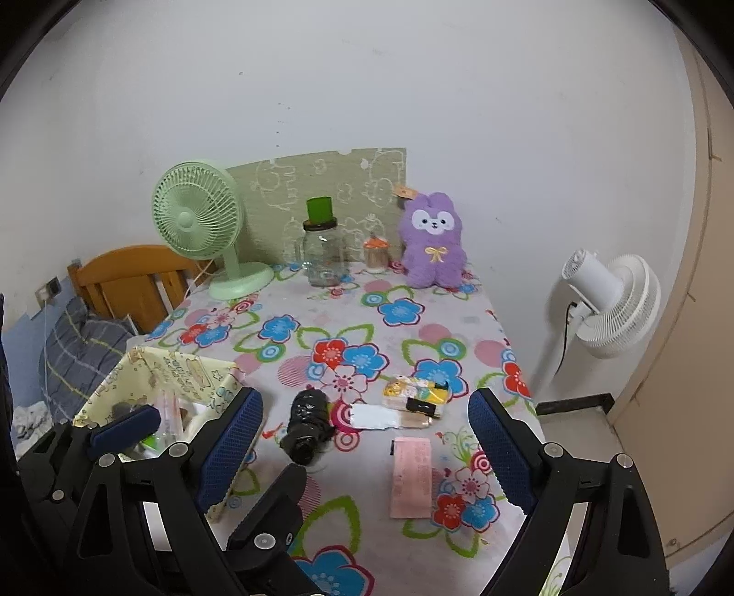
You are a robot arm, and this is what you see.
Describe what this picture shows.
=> A black gripper reaches over a table with a floral cloth holding a green fan, a glass jar, a purple plush toy, a fabric bin and some small packets, with a white fan off to the right.
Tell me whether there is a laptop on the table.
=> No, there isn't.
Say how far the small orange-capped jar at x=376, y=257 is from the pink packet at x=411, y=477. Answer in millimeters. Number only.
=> 483
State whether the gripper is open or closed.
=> It is open.
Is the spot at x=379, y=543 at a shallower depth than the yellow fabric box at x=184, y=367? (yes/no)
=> yes
